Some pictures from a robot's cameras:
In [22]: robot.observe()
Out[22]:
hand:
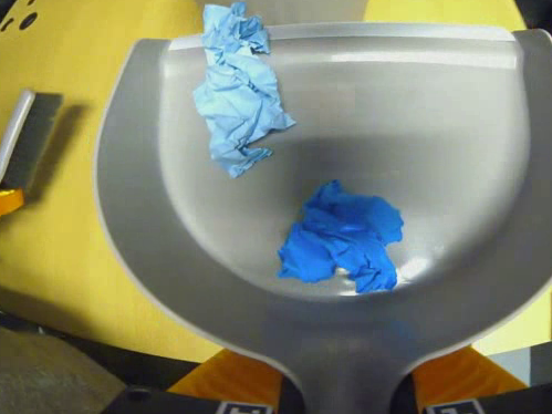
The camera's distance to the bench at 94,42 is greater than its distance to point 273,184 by 15.2 centimetres.
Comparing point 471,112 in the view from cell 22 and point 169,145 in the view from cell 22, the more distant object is point 169,145 in the view from cell 22.
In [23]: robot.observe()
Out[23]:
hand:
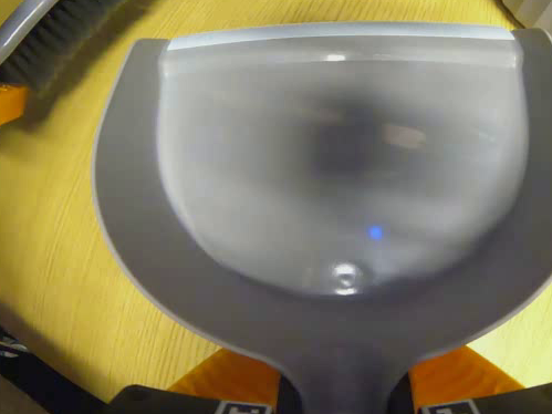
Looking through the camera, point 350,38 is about 14.2 centimetres away.
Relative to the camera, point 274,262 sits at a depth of 15.6 centimetres.
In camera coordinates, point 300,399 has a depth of 9.0 centimetres.
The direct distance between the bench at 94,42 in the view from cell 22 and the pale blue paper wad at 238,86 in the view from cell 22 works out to 27.4 centimetres.
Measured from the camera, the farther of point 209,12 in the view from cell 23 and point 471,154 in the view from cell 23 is point 209,12 in the view from cell 23.
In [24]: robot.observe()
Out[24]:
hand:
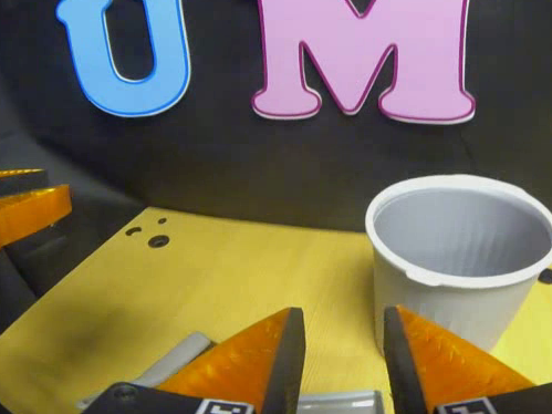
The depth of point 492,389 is 7.7 centimetres.
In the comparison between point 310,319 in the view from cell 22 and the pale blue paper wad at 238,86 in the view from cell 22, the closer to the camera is point 310,319 in the view from cell 22.
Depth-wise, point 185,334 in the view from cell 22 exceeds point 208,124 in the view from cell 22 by 8.0 centimetres.
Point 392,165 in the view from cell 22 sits 15.2 centimetres from the camera.
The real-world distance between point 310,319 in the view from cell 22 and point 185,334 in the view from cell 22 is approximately 15.2 centimetres.
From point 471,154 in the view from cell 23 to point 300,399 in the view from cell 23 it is 13.3 centimetres.
